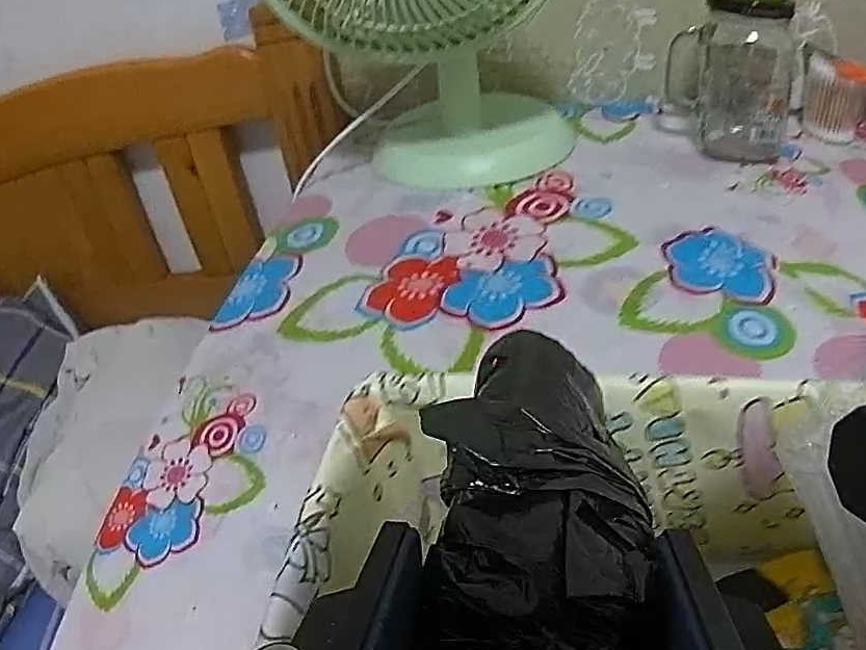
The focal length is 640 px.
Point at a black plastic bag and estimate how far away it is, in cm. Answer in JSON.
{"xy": [536, 635], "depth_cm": 9.8}
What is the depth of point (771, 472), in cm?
19.1
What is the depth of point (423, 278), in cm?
39.7
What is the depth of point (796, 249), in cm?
40.0
